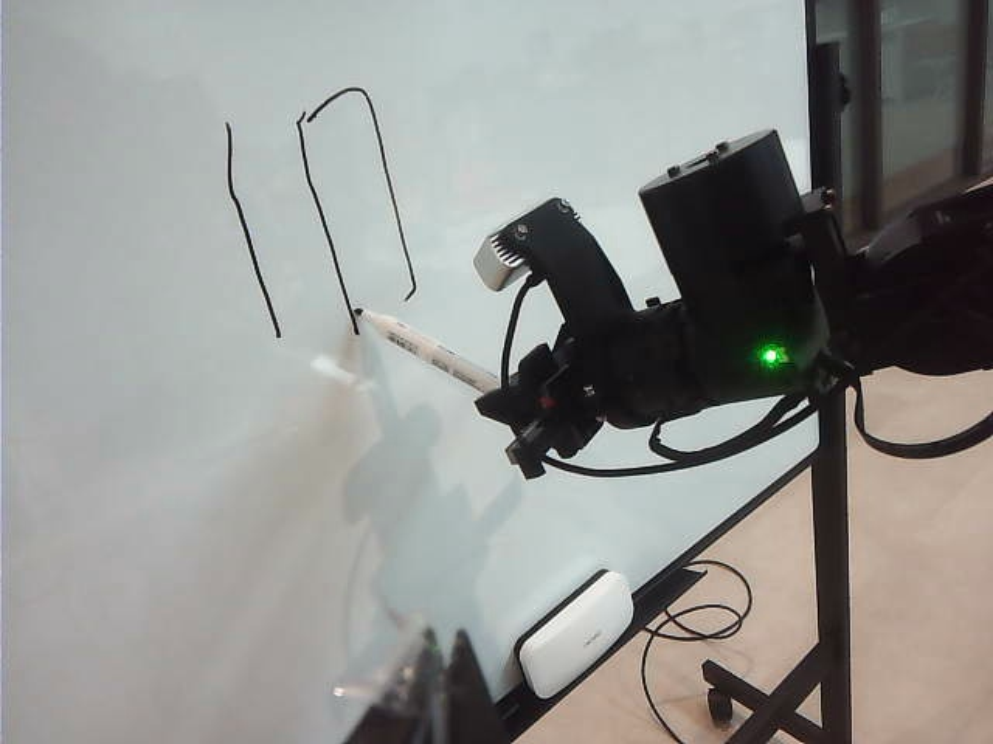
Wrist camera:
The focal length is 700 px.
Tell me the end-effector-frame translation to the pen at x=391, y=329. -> left by 0.077 m, down by 0.130 m, forward by 0.376 m
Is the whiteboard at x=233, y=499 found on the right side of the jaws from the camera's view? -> no
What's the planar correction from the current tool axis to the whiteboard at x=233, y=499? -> left by 0.169 m, down by 0.209 m
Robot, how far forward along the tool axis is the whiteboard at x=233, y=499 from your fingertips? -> 0.288 m
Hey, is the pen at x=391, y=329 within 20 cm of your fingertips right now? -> no
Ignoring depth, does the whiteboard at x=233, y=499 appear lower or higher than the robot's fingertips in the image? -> higher
